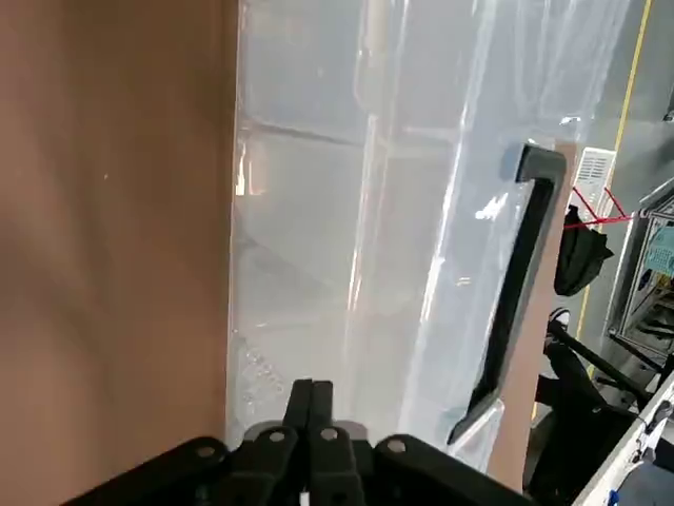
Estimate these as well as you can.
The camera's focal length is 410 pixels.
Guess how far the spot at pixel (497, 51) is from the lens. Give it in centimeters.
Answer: 28.2cm or so.
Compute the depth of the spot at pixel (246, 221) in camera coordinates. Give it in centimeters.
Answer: Roughly 22.0cm from the viewpoint.
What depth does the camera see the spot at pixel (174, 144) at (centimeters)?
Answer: Close to 18.7cm.
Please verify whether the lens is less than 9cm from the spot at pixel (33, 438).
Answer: no
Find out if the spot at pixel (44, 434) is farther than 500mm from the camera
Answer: no
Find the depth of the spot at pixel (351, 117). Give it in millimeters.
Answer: I'd say 231mm.
